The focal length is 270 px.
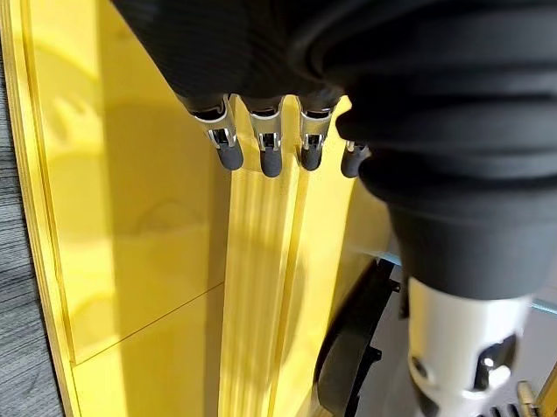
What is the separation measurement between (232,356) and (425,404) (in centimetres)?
15.9

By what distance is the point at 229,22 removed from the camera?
0.197ft

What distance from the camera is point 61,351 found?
1.327 ft

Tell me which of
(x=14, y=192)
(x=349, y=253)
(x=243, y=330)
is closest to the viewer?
(x=243, y=330)

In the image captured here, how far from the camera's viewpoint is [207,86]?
0.077 meters

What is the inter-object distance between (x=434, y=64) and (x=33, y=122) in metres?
0.436

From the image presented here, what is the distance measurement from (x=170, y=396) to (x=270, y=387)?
21.64 inches

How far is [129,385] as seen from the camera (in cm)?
50.2

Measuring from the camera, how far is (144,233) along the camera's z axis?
47.7 centimetres

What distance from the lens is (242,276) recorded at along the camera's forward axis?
18.2 centimetres

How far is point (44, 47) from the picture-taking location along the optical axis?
13.14 inches

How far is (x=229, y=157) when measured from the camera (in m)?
0.139

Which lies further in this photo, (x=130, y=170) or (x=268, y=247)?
(x=130, y=170)

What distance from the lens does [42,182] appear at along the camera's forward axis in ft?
1.162

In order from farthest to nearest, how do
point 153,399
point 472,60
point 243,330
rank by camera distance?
point 153,399 > point 243,330 > point 472,60

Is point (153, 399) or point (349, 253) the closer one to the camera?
point (349, 253)

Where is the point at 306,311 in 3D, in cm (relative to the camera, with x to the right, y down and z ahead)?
(2.2, 8.3, 21.4)

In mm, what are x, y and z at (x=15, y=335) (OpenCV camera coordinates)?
(-367, 177, 378)

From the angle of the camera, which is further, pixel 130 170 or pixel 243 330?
pixel 130 170

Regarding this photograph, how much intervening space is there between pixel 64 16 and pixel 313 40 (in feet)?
1.434

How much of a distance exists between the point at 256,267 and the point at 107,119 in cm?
36.4

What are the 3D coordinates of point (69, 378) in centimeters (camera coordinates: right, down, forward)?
(-32.4, 26.5, 41.7)

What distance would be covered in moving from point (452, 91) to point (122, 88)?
0.474 metres
